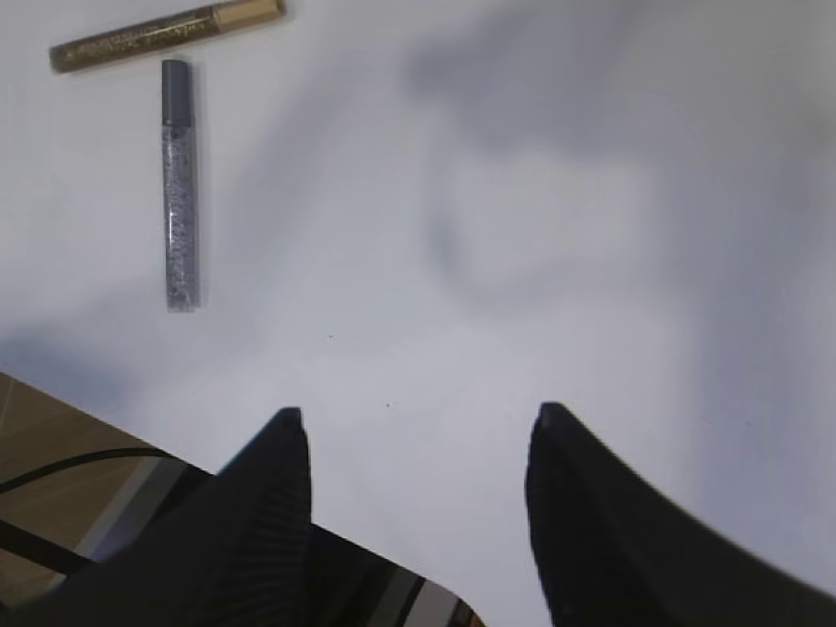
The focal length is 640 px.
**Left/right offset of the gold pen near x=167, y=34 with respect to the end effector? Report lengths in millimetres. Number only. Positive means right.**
-120

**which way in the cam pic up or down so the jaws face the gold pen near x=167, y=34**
up

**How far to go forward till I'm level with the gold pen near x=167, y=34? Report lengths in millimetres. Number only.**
256

